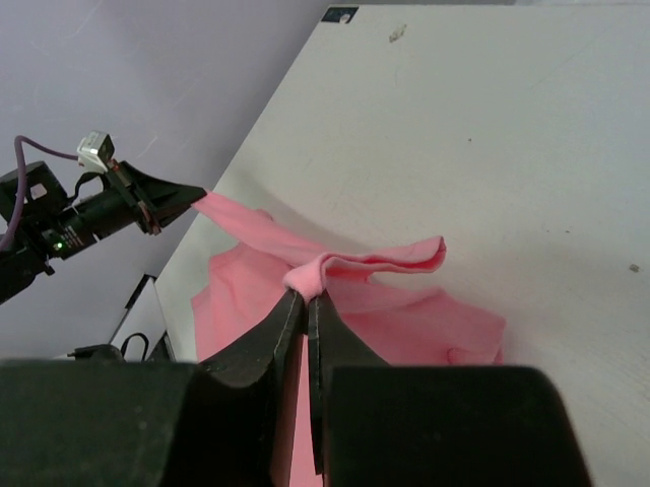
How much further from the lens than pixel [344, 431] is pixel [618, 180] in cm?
About 28.7 centimeters.
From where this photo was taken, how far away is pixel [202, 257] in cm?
About 77.2 centimeters.
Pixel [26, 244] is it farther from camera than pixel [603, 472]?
Yes.
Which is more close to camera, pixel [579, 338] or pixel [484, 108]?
Pixel [579, 338].
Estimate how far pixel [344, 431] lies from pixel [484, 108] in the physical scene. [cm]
About 47.3 centimeters.
